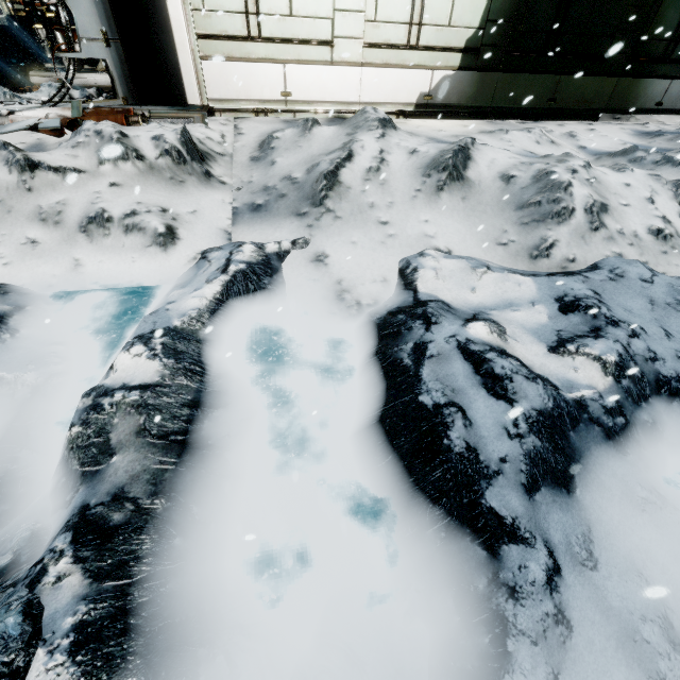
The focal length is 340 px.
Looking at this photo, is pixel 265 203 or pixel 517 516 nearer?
pixel 517 516

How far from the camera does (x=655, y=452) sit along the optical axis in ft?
9.89

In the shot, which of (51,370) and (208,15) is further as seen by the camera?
(208,15)

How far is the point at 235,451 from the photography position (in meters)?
2.88

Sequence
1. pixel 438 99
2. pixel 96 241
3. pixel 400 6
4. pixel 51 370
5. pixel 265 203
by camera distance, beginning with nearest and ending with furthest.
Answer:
pixel 51 370
pixel 96 241
pixel 265 203
pixel 400 6
pixel 438 99

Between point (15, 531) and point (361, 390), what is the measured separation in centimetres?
277

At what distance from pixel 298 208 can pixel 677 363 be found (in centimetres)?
519

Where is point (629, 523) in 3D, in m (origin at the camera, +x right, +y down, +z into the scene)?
(2.14, 1.35, 2.51)

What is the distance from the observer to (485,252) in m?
5.21

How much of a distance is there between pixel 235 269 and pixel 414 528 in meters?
3.43

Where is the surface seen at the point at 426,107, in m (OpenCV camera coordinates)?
(2.25, -6.04, 8.84)

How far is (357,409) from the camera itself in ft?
10.7

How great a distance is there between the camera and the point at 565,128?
918 centimetres

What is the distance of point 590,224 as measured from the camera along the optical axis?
5316 millimetres

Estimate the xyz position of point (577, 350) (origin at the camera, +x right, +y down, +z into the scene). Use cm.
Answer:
(238, 10, 341)

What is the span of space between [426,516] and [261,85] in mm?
9342

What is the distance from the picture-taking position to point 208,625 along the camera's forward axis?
80.5 inches

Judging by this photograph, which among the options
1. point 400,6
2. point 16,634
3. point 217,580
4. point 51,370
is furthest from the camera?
point 400,6

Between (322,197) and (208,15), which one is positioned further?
(208,15)

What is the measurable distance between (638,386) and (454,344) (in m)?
1.80

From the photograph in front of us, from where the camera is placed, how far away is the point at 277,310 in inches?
171

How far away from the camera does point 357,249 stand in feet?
16.6

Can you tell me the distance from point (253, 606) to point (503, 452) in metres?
2.01
